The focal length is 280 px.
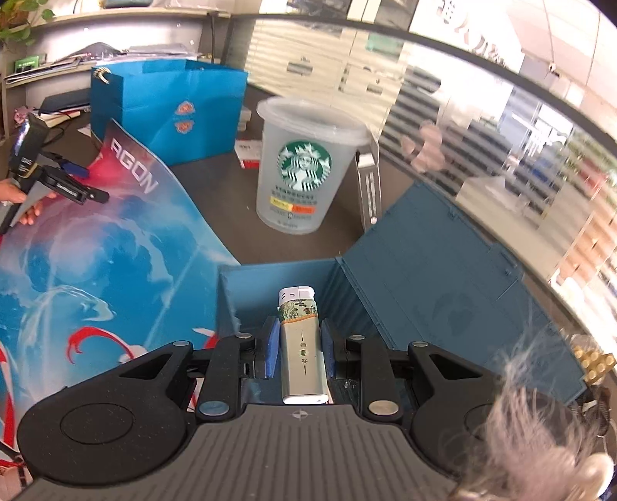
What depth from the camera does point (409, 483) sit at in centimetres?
3.5

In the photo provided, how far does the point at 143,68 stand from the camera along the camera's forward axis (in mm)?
526

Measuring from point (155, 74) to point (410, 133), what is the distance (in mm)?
435

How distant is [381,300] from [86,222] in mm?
408

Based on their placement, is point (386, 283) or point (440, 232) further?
point (386, 283)

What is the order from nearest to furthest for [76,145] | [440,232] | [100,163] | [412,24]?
[440,232] < [100,163] < [76,145] < [412,24]

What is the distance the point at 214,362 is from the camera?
0.076m

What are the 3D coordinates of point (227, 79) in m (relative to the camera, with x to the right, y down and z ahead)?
(-0.140, -0.352, 0.488)

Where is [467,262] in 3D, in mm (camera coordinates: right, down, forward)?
(120, 5, 178)

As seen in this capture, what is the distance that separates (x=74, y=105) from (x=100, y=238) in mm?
708

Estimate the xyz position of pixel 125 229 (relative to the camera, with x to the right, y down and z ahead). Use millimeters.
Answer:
(-244, -38, 357)

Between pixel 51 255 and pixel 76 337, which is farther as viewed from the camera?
pixel 51 255

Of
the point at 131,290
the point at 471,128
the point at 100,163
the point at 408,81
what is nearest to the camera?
the point at 131,290

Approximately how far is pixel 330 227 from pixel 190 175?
281 millimetres

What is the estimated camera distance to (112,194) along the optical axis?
404 mm

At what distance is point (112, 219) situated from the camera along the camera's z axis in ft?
1.194

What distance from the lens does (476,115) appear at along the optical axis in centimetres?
31.5

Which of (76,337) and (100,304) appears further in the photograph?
(100,304)

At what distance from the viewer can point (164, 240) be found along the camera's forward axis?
0.362 meters

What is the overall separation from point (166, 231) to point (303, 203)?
199 millimetres

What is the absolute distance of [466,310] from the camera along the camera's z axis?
0.556ft

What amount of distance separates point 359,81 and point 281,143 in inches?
9.78

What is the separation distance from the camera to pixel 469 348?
0.160 m
